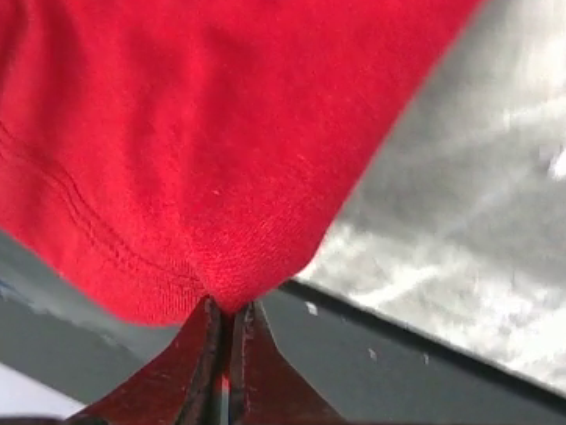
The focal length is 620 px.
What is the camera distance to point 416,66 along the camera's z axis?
15.7 centimetres

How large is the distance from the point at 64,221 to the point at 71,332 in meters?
0.071

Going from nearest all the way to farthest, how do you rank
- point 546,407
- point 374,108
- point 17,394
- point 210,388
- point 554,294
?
1. point 210,388
2. point 374,108
3. point 554,294
4. point 546,407
5. point 17,394

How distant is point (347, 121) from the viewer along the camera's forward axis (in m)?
0.162

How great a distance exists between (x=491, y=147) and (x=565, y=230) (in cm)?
3.2

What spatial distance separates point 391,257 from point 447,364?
46mm

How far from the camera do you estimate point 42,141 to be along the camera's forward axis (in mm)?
203

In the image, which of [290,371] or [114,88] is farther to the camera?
[114,88]

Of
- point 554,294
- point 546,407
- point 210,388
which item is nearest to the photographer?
point 210,388

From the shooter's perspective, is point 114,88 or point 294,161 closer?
point 294,161

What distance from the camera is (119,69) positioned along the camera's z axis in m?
0.186

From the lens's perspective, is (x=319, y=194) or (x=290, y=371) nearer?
(x=290, y=371)

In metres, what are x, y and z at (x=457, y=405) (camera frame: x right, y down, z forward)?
(0.061, 0.068, 0.217)

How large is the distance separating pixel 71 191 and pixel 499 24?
0.142m

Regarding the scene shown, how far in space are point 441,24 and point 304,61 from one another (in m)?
0.035

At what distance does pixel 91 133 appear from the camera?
19.7 centimetres

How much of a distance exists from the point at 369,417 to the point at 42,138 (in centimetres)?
15.7

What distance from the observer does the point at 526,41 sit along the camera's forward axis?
0.153 meters

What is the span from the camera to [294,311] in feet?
0.720

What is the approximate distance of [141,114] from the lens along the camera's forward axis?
188 mm

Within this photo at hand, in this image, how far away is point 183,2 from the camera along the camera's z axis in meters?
0.171

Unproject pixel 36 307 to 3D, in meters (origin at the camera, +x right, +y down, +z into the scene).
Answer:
(-0.108, 0.041, 0.262)

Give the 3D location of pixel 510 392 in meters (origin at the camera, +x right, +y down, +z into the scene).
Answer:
(0.077, 0.061, 0.208)
